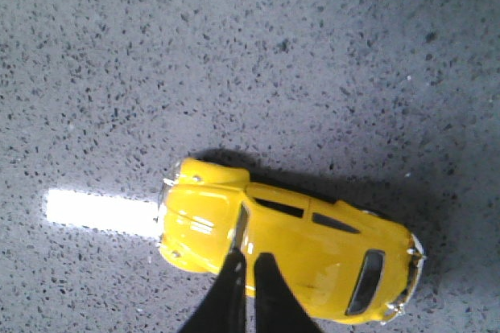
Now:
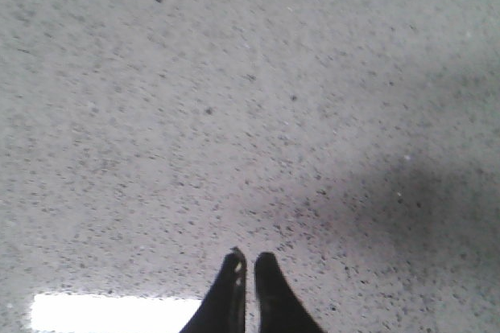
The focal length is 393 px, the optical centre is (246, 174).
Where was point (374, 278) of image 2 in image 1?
out of view
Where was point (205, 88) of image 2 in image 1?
[279, 3]
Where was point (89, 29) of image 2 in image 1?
out of view
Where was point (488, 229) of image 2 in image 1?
out of view
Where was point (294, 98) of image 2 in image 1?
[428, 34]
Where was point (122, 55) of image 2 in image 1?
out of view
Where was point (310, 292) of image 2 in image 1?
out of view
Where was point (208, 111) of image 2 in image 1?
[281, 44]
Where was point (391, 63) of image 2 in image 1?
out of view
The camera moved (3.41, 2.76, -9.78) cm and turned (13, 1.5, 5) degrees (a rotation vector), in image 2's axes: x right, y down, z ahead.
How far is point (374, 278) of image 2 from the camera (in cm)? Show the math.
Same point in image 1: out of view, so can't triangulate
Depth by eye ≈ 25.3 cm
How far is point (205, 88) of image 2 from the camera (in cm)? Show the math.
Same point in image 1: (279, 3)
Lens distortion: small
Corrected for the turn = (279, 3) rotated by (-13, -1.5, -5) degrees = (256, 100)
Parallax in x = 256 - 205 = 51 px
Pixels from centre = 256 - 246 = 10 px
Depth = (focal length * move right - pixels from centre * move ahead) / parallax = (393 * 3.41 - 10 * (-9.78)) / 51 = (1340.13 - (-97.8)) / 51 = 1437.93 / 51 = 28.2 cm
